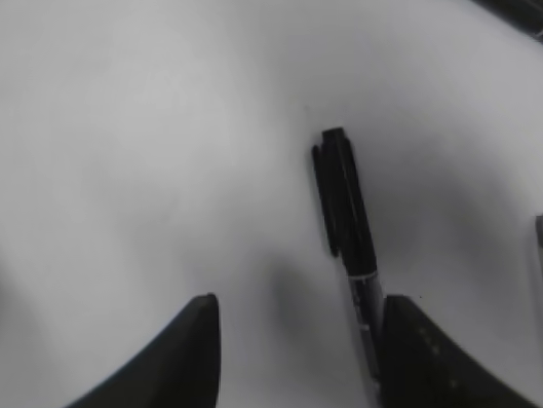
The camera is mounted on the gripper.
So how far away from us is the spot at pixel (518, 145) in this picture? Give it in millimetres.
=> 169 millimetres
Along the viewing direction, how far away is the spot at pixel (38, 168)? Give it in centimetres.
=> 17.4 centimetres
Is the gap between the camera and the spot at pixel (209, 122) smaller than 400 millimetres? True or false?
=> True
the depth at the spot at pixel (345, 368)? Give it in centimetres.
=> 18.2 centimetres
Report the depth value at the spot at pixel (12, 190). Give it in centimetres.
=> 17.5 centimetres
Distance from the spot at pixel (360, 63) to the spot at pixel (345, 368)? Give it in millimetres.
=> 107 millimetres
